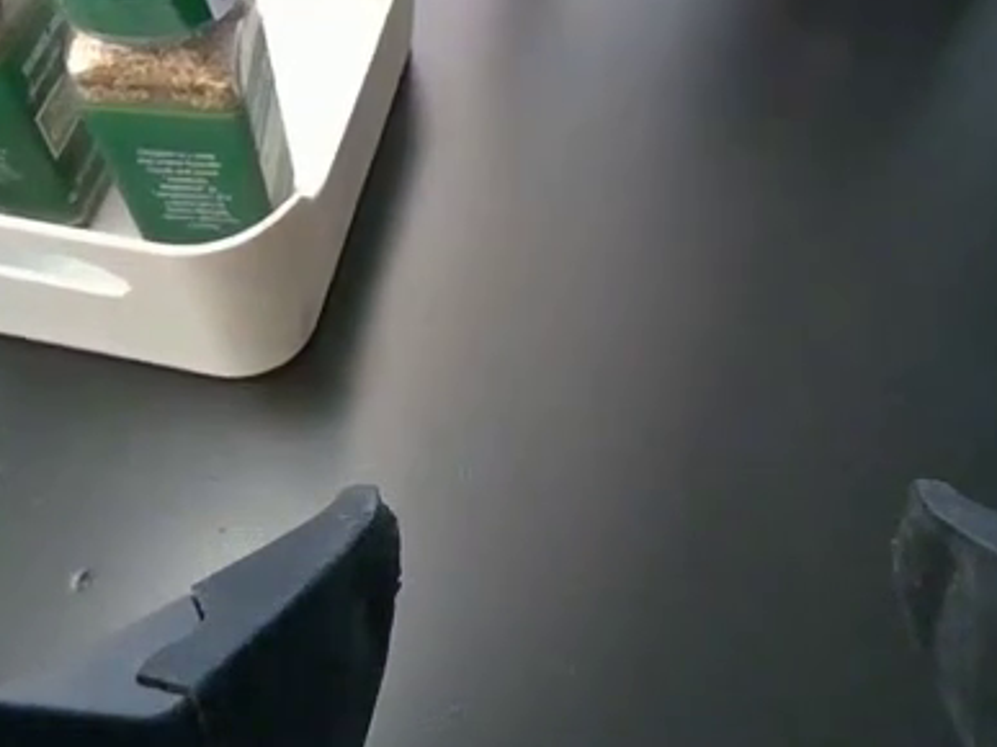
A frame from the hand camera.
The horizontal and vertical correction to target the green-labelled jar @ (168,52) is 10.8 cm left and 6.3 cm up.
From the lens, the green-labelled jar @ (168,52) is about 20.1 cm away.
